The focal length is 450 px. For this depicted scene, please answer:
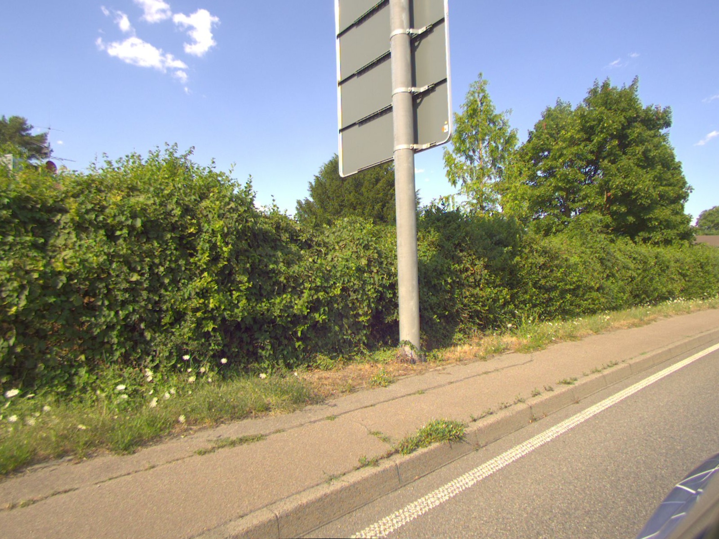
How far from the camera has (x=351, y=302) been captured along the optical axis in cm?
677

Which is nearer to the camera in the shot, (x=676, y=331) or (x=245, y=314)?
(x=245, y=314)

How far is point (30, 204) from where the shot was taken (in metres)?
4.34

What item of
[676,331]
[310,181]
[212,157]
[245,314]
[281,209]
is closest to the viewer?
[245,314]

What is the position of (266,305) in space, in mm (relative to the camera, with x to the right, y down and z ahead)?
(-1153, 431, 5430)

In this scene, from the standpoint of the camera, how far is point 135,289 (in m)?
4.43

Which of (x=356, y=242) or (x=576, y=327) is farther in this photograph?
(x=576, y=327)

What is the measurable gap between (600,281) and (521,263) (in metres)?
4.71

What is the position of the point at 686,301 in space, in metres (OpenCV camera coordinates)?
(11.76, 1.10, 16.85)

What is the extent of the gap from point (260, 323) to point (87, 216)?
7.22 ft

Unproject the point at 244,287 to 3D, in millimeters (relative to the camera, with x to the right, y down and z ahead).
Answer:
(-1360, 204, 5172)

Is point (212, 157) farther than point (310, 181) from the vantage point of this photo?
No

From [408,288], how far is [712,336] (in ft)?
24.4

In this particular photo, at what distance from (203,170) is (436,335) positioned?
15.2 feet

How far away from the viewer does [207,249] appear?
5.04 meters

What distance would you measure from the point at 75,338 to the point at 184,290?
111 cm

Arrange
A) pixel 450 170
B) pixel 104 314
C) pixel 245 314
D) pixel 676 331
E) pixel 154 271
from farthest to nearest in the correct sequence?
pixel 450 170 → pixel 676 331 → pixel 245 314 → pixel 154 271 → pixel 104 314

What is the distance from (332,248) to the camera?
22.5 ft

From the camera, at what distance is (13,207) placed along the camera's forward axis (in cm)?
407

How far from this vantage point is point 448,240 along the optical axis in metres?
8.21

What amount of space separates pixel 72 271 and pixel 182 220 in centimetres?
120

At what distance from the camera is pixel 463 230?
8.61m

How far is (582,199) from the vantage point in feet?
74.2
